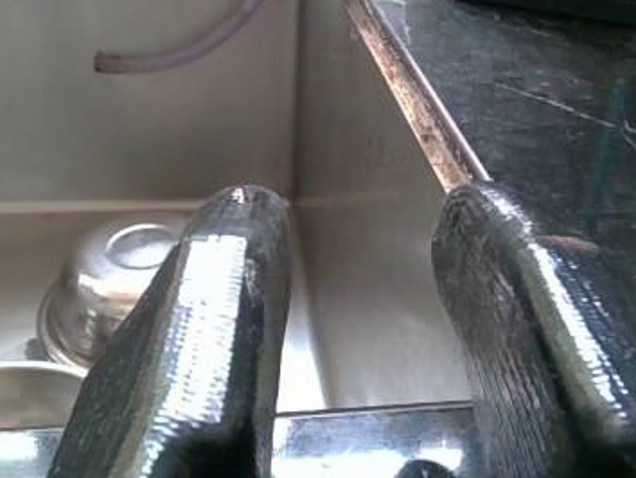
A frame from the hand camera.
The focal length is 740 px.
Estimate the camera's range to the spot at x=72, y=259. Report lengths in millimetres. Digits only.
474

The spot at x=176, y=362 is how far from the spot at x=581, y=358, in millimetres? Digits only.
35

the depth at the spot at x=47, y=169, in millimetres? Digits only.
552

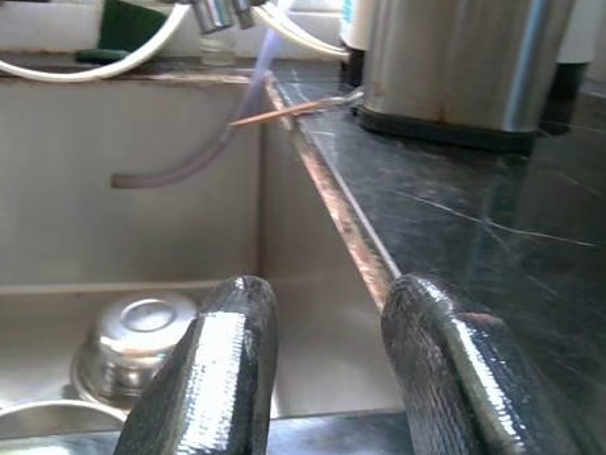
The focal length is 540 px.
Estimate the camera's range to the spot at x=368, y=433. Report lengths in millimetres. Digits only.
108

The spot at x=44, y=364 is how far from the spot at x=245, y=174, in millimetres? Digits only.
258

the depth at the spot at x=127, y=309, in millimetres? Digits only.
487

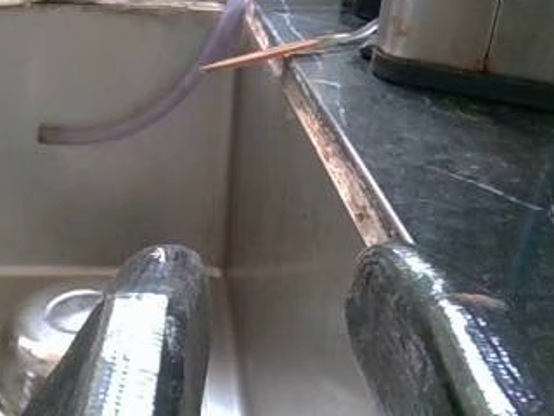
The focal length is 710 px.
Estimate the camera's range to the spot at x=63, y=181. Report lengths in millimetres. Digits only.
535

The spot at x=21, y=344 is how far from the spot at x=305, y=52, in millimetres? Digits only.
261

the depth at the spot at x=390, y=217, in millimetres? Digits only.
208

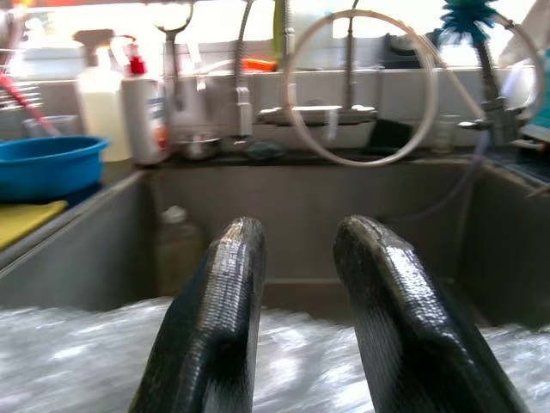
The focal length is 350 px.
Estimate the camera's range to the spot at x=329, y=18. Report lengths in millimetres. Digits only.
499

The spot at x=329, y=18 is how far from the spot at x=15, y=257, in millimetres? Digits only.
481

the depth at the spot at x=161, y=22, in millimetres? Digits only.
540

